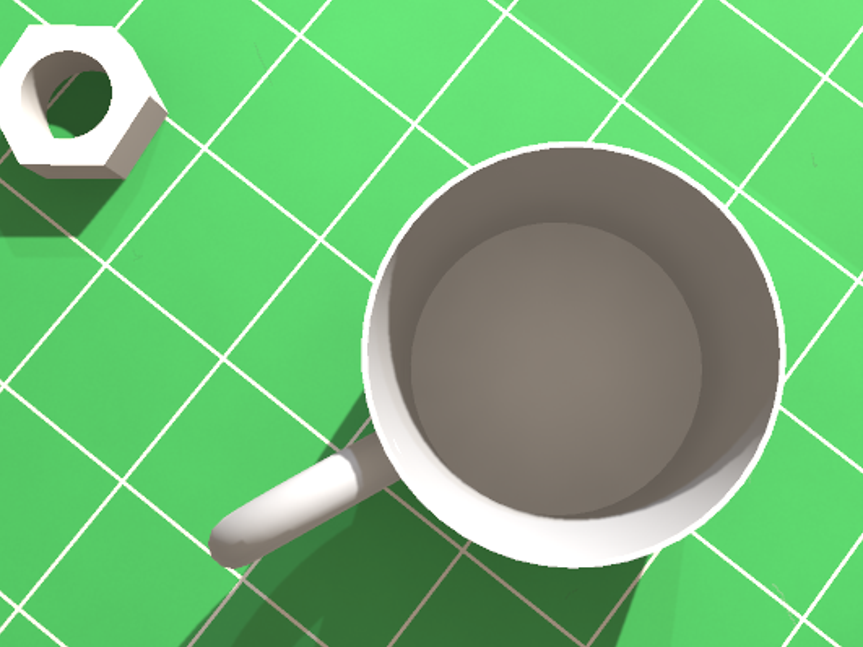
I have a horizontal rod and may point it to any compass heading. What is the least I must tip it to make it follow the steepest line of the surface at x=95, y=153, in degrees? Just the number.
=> 0
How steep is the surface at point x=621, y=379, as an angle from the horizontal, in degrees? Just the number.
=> 0
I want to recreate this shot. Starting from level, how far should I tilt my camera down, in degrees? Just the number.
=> 85
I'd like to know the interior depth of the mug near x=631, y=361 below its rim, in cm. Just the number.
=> 7.0
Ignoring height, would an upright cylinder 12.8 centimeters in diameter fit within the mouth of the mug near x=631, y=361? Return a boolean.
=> False
